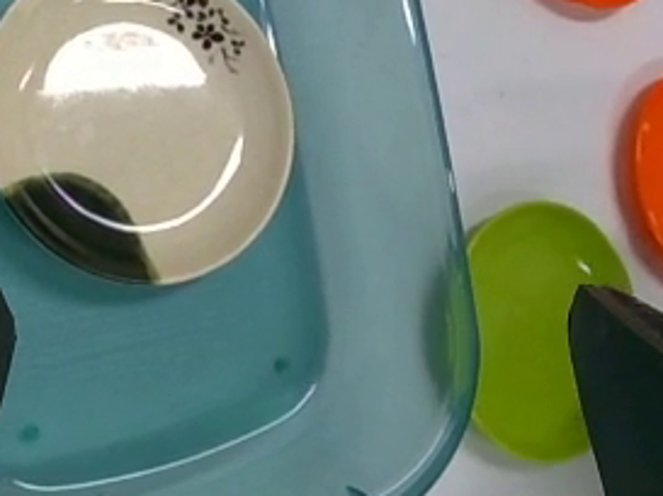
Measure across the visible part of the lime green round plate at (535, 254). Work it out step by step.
True span ≈ 15.1 cm
Opposite edges: (547, 202), (555, 460)
Span in pixels = √((555 − 547)² + (460 − 202)²) = 258 px
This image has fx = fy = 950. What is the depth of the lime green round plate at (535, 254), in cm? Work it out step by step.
Depth = focal length × true span ÷ span in pixels = 950 × 15.1 ÷ 258 = 55.6 cm
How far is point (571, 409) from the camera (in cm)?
56.6
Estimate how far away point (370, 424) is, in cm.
46.4
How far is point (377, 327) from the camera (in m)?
0.477
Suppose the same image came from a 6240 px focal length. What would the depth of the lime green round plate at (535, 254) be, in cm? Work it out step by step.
Depth = focal length × true span ÷ span in pixels = 6240 × 15.1 ÷ 258 = 365.2 cm
